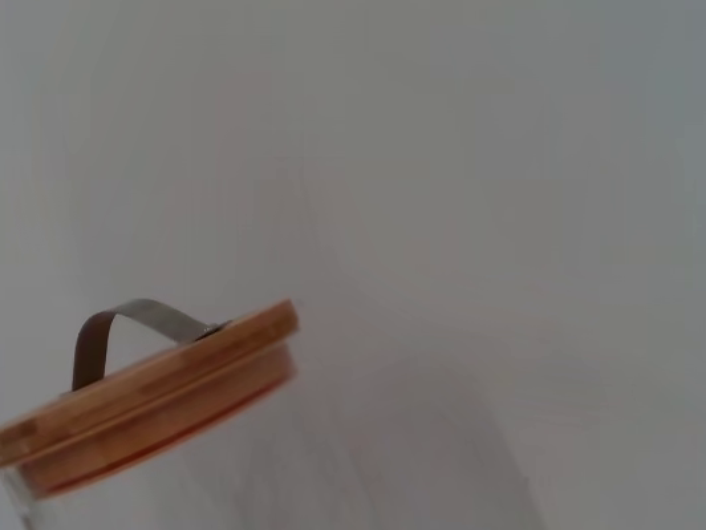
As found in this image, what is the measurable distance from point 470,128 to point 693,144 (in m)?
0.106

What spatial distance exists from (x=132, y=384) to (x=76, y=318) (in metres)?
0.236

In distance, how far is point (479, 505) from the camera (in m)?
0.439

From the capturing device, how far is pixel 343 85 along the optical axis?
1.429 feet

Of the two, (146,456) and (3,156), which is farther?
(3,156)

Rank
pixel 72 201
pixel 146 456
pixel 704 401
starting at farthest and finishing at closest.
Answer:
pixel 72 201 → pixel 704 401 → pixel 146 456

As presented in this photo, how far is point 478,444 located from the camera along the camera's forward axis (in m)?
0.435

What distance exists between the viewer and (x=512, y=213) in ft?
1.356

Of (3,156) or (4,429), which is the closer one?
(4,429)

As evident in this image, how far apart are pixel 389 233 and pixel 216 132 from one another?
0.118m

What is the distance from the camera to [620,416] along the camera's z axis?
40.9cm

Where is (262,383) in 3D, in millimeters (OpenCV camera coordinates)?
(-37, 47, 324)

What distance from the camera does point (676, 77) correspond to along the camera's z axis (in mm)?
382

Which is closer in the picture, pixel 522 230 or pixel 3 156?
pixel 522 230

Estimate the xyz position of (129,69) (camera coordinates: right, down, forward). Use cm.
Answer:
(-13.3, -11.6, 47.8)

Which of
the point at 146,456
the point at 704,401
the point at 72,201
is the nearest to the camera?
the point at 146,456

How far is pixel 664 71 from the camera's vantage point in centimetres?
38.3

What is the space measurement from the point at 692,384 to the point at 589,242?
8.4 cm

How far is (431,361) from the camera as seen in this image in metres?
0.437

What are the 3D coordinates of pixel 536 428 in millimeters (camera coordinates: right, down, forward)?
(96, 85, 424)

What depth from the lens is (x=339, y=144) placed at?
0.440m

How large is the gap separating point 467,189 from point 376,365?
0.111 meters

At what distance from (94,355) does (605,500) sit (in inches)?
10.45
